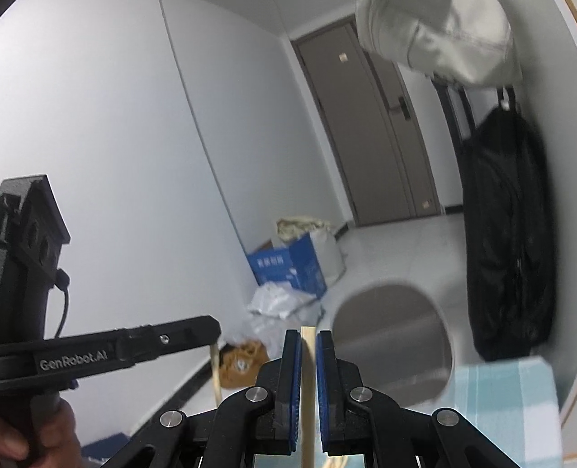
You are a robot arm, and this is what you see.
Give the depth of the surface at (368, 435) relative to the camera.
0.06 meters

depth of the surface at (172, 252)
1.17 meters

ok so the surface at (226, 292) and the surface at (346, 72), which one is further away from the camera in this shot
the surface at (346, 72)

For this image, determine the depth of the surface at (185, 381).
1.06 meters

